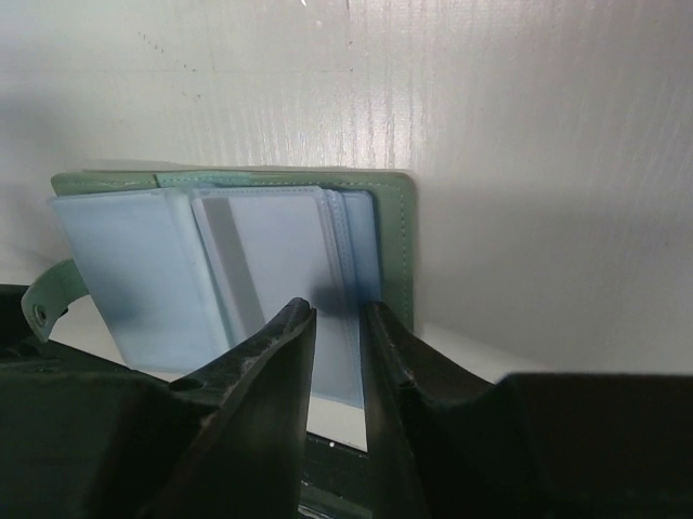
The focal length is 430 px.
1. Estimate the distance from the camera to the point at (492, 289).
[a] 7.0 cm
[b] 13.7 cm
b
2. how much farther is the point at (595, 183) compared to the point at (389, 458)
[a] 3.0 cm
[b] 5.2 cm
a
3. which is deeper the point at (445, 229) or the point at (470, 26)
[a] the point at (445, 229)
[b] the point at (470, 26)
a
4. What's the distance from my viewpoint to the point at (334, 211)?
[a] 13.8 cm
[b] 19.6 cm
a
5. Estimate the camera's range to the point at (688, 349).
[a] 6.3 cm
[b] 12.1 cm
b
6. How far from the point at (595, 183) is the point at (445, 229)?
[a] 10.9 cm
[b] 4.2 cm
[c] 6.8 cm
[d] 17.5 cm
b
